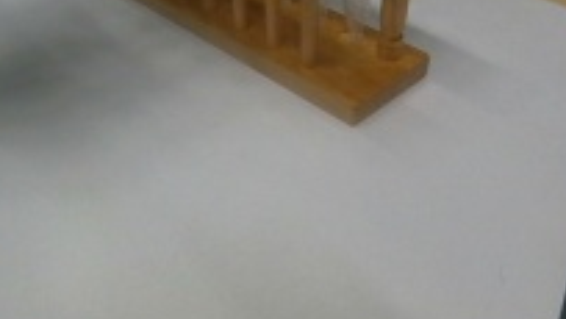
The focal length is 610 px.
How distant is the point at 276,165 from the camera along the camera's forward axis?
32.6 centimetres

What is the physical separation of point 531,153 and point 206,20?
211 mm

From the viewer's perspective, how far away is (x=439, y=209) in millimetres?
304

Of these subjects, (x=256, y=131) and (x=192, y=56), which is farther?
(x=192, y=56)

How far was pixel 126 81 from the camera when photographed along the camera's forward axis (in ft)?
1.248

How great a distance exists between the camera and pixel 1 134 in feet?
1.126

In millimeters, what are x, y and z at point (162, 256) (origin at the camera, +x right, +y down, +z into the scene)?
(-57, 46, 279)

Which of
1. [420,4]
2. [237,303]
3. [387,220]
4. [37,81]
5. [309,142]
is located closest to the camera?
[237,303]

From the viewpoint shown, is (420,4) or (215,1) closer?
(215,1)

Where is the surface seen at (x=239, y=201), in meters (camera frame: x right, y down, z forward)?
(-0.023, 0.021, 0.306)

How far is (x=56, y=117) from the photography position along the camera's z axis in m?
0.355

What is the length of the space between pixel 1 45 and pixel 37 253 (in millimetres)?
201

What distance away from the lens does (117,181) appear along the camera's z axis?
316 mm

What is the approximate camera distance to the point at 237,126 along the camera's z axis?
13.74 inches

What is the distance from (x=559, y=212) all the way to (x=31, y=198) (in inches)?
10.33

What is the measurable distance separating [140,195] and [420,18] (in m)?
0.235

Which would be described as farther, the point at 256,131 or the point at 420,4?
the point at 420,4

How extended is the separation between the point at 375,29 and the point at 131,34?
165mm

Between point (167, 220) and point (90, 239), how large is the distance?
0.129 feet

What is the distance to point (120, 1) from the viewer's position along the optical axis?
17.86 inches

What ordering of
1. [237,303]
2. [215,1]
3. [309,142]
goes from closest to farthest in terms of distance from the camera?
[237,303]
[309,142]
[215,1]

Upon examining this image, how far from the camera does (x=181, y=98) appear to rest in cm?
36.8

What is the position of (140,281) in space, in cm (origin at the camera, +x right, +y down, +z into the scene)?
(-6.6, 5.6, 26.8)
